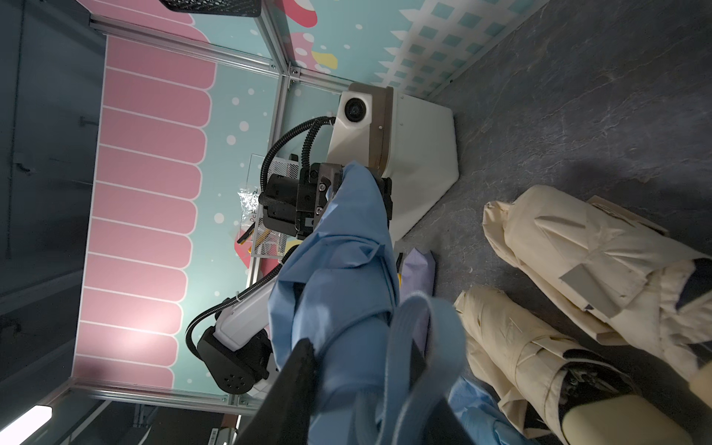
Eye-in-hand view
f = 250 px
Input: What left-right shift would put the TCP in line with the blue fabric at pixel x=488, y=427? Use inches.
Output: Right: 5.1 in
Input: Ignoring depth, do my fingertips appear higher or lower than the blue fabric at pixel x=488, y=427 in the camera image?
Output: Higher
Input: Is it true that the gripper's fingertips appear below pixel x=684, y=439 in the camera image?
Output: No
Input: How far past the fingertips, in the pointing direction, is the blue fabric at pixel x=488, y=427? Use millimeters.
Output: Roughly 64 mm
